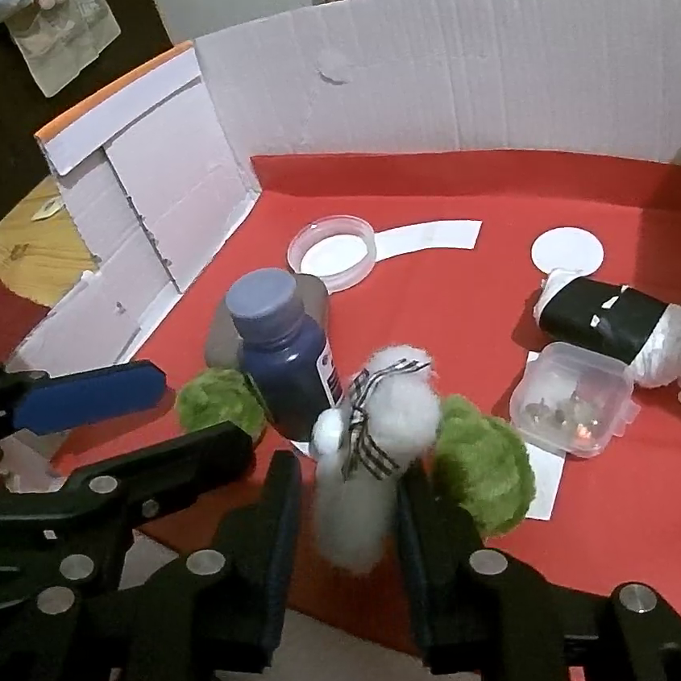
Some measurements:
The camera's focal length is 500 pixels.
Q1. Given that the round cap at (262,301) won't move, must the black-and-white checked bow go left or right to reach it?
A1. left

Q2. Using the wrist camera's axes, express the position of the blue bottle at (284,355) relative to the black-and-white checked bow at (365,453) as left/right, up/down and forward/back distances. Use millimeters.
A2. left 22, up 19, forward 42

Q3. Is the round cap at (262,301) too wide to fit between gripper fingers opened all the way to 8.3 millimeters? (yes/no)
A3. yes

Q4. Vertical direction only, in the image: which way is the round cap at (262,301) from the black-and-white checked bow, up or down?
A4. up

